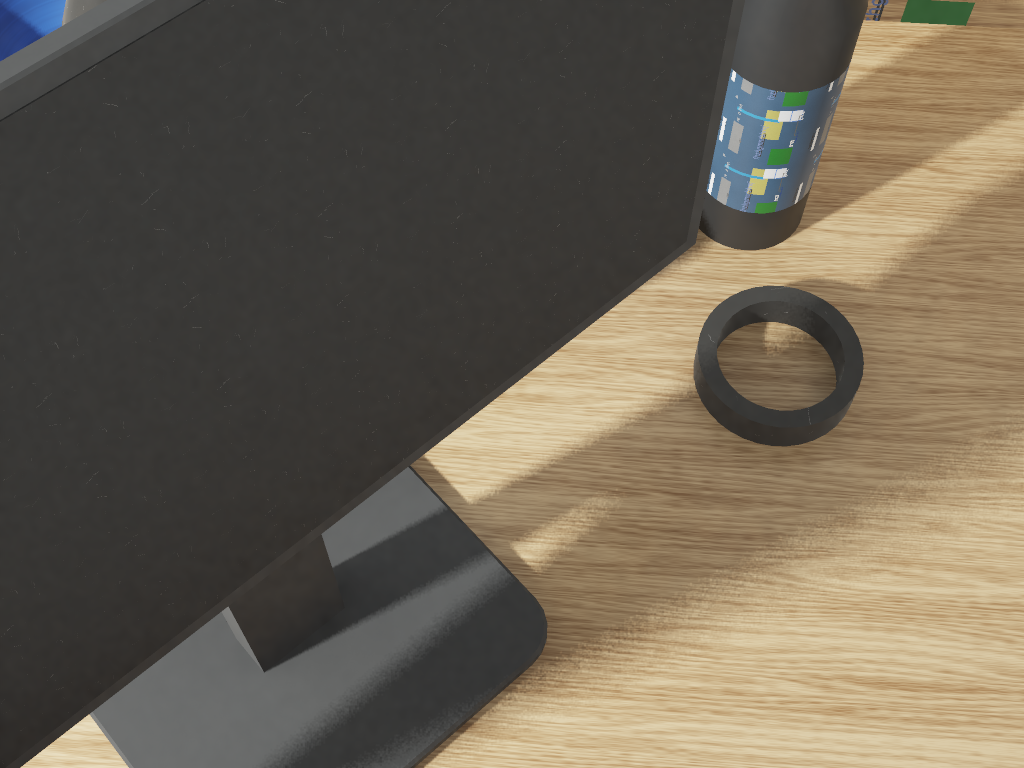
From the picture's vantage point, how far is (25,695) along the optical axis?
0.526m

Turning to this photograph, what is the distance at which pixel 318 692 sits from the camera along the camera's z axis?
711 mm

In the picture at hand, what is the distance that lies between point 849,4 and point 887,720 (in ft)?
1.242

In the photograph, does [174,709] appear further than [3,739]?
Yes

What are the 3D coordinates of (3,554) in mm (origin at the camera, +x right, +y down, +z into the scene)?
(-170, 57, 448)

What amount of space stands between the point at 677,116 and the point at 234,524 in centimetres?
25.6

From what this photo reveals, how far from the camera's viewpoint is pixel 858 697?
720 millimetres

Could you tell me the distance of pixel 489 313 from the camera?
1.913 feet

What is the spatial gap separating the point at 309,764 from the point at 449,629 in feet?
0.333

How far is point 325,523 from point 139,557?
4.57 inches

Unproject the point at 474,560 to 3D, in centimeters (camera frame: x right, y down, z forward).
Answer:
(-2.1, 9.9, 74.8)

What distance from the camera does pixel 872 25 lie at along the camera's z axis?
959 millimetres

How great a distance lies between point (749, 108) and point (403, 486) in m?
0.291

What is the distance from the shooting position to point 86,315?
39.3cm

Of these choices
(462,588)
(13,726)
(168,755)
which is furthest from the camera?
(462,588)

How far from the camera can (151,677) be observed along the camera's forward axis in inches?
28.17

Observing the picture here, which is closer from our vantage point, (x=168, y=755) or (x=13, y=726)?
(x=13, y=726)

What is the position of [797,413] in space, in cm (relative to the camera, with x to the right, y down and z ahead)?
(16.6, 1.7, 77.8)

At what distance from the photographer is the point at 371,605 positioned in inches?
28.94

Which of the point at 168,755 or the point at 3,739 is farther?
the point at 168,755

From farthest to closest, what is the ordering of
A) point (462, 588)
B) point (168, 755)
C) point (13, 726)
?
1. point (462, 588)
2. point (168, 755)
3. point (13, 726)

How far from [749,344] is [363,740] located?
13.17 inches

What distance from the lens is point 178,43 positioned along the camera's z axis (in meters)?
0.344
